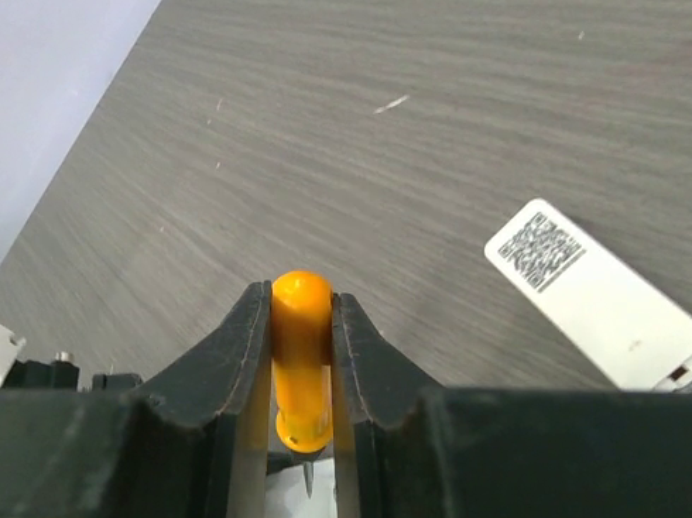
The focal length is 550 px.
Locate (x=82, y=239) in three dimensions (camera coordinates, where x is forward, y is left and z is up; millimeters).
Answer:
(526, 259, 19)

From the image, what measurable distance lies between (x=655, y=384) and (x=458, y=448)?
0.197 metres

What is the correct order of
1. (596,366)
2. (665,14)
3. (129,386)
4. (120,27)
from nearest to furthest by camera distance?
(129,386) < (596,366) < (665,14) < (120,27)

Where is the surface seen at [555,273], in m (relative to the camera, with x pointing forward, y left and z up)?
(0.230, -0.085, -0.006)

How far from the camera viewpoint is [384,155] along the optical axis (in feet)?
1.101

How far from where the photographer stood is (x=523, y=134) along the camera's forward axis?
0.286 m

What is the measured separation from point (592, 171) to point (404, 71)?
14.3cm

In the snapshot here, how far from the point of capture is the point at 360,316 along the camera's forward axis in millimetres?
118

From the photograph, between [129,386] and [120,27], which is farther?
[120,27]

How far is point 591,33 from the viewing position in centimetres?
28.3

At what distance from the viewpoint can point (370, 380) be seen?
0.276ft

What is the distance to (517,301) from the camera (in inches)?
10.15

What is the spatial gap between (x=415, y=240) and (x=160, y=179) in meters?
0.276

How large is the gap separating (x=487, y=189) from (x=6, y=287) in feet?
1.804

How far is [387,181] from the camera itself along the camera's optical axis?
32.7cm

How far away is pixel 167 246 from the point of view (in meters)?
0.436

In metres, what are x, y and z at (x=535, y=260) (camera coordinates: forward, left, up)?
(0.237, -0.079, 0.000)

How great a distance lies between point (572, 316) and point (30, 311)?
0.515 metres

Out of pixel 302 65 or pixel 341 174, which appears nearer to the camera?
pixel 341 174

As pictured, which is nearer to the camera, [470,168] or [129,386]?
[129,386]

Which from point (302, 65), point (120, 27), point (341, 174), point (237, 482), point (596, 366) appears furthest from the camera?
point (120, 27)

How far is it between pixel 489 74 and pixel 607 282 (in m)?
0.148

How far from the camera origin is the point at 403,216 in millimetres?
311
